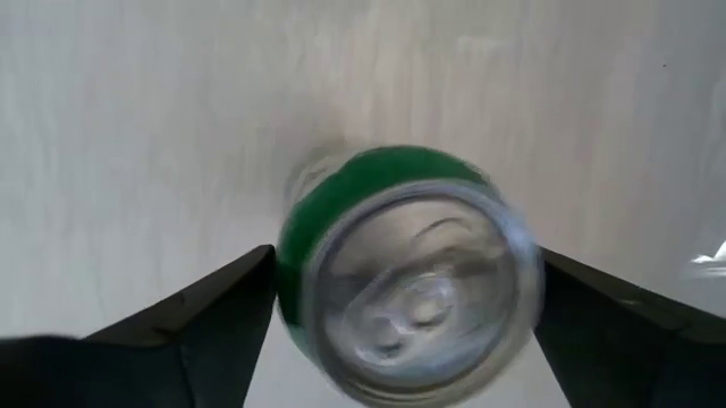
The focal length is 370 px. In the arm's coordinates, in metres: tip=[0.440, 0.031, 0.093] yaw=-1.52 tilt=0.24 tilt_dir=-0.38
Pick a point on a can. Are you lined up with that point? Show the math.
Can: at (410, 272)
Where the gripper would land: (397, 264)
Error right in the image ≈ -0.005 m (measured parallel to the ground, though from here the point appears right of the landing spot)
Error up in the image ≈ 0.009 m (measured parallel to the ground, though from here the point appears below the landing spot)
Image right, in the arm's axes = (cos(yaw), sin(yaw)) = (cos(-1.52), sin(-1.52)) = (0.051, -0.999)
Image up, in the arm's axes = (-sin(yaw), cos(yaw)) = (0.999, 0.051)
Move = error right * image right + error up * image up = -0.005 * (0.051, -0.999) + 0.009 * (0.999, 0.051) = (0.009, 0.005) m
Goal = tip + move = (0.440, 0.031) + (0.009, 0.005) = (0.449, 0.036) m
Length of the move = sqrt(0.009^2 + 0.005^2) = 0.010 m
Lined up (within 0.02 m)? 0.010 < 0.02, so yes
